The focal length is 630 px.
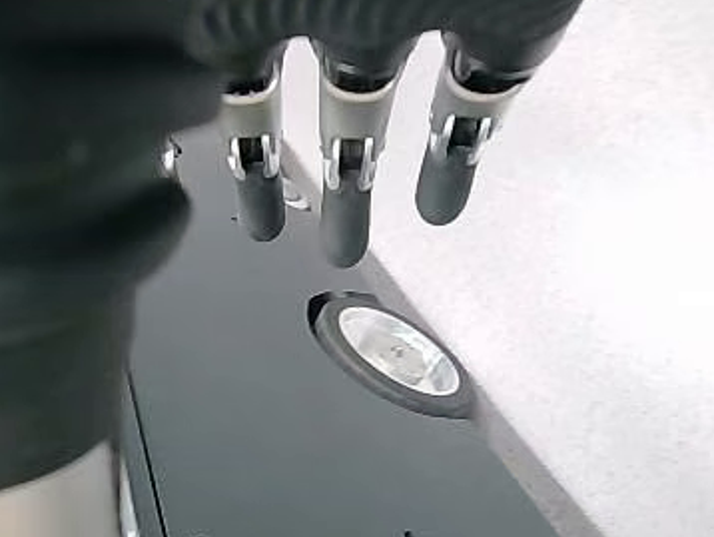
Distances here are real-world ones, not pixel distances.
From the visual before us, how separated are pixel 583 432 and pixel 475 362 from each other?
0.156 metres

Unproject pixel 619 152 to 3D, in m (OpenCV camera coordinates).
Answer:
(0.239, -0.102, 0.654)

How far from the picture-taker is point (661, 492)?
530 mm

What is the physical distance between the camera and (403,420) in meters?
0.551

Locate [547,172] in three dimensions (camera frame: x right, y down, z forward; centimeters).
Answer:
(19.4, -9.5, 71.9)

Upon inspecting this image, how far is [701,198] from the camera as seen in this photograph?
578mm

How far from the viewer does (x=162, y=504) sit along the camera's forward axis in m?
0.314

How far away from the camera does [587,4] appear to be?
73.1 centimetres

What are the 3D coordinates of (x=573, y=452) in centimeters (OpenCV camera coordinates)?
(19.9, 17.2, 60.2)

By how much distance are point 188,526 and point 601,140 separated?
1.791ft

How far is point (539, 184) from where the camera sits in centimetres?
72.3

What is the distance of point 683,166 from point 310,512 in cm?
44.0

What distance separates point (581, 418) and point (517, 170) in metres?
0.286

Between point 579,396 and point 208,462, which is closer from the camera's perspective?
point 208,462

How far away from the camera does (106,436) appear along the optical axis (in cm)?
6.2

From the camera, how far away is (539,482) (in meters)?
0.619

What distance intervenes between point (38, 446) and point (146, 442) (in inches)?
12.64

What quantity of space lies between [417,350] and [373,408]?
19.8 centimetres

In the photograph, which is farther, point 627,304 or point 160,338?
point 627,304

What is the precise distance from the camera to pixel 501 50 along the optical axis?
0.117 m

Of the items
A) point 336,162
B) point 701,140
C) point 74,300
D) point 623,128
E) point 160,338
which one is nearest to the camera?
point 74,300

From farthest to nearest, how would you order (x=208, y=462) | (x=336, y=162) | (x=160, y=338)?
1. (x=160, y=338)
2. (x=208, y=462)
3. (x=336, y=162)

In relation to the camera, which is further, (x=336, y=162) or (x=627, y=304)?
(x=627, y=304)
